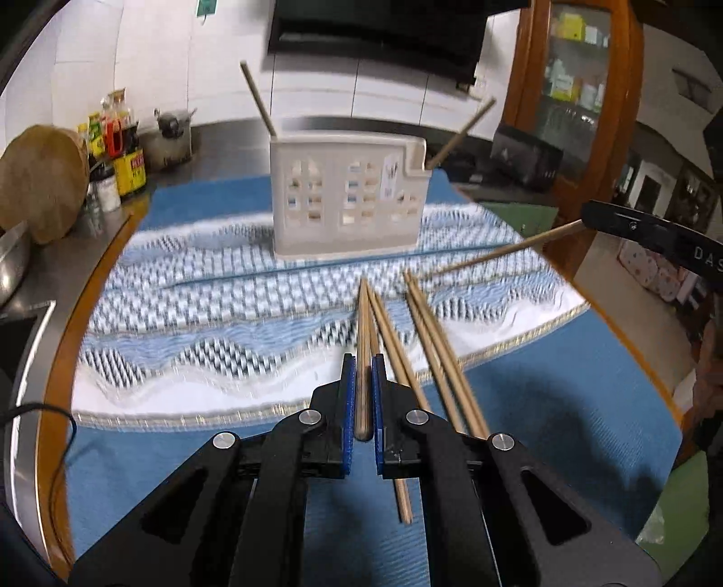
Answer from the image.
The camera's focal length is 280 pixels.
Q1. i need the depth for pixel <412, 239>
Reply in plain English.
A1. Somewhere near 14.6 inches.

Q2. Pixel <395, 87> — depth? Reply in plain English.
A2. Around 37.0 inches.

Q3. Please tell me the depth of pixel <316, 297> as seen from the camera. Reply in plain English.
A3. It's 11.3 inches away.

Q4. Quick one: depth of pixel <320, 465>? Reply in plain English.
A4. It's roughly 2.4 inches from the lens.

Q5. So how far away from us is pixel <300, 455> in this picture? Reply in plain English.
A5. 2.4 inches.

